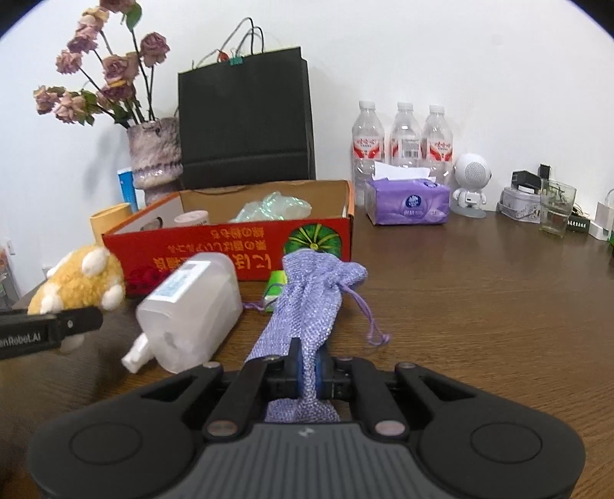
[request] What's nearer the camera in this picture, pixel (322, 60) or pixel (318, 341)?
A: pixel (318, 341) B: pixel (322, 60)
[reply] A
[request] Where along the depth axis is pixel (523, 173), counting from the camera?
A: 8.6 inches B: 40.4 inches C: 87.7 inches D: 18.6 inches
[reply] D
[request] Is pixel (498, 200) more in the foreground than pixel (292, 103)?
A: Yes B: No
[reply] B
